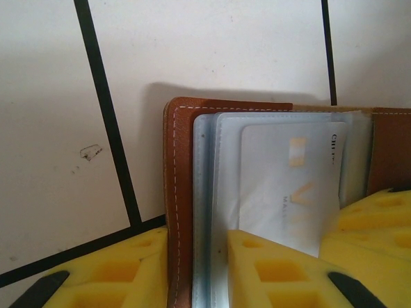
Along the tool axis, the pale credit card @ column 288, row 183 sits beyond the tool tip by 1.7 cm.
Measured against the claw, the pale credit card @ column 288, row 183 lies right.
